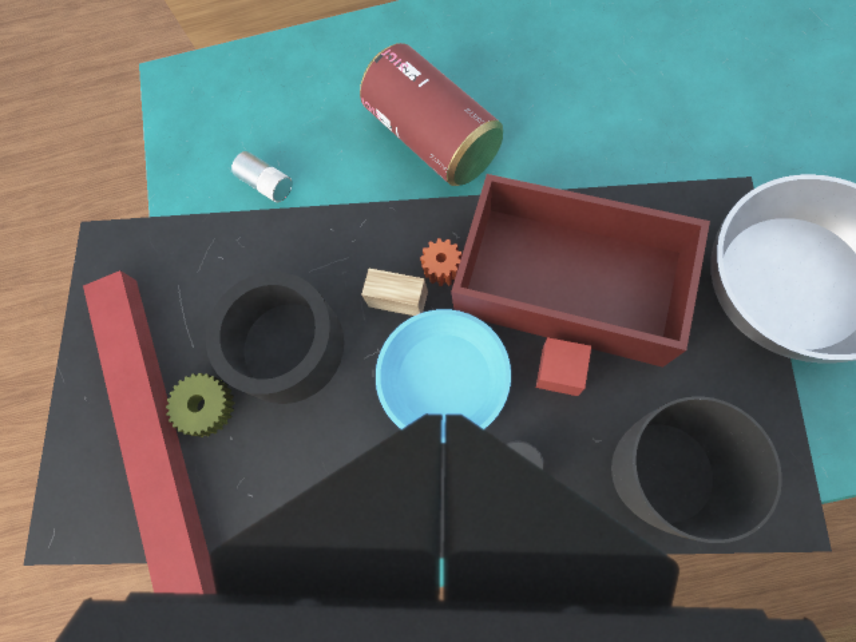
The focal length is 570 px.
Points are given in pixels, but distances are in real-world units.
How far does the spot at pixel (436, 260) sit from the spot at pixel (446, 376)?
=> 4 inches.
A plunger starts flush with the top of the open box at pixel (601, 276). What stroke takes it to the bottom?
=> 2 inches.
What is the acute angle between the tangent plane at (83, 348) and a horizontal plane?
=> 0 deg.
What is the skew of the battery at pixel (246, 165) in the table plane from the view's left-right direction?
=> 35 deg.
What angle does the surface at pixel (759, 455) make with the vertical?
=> 1 deg.
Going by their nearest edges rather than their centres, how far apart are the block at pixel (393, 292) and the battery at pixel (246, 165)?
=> 5 inches.
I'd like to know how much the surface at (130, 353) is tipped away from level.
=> 0 deg.
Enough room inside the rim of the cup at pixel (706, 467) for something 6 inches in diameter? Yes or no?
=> No.
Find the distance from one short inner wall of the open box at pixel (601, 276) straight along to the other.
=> 6 inches.
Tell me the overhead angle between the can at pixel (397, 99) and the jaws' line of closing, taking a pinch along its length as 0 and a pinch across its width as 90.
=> 46 deg.
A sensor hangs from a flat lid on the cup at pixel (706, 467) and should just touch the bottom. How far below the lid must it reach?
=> 3 inches.
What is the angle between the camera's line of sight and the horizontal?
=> 72 deg.
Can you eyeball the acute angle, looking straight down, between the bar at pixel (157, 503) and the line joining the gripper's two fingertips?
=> 66 deg.
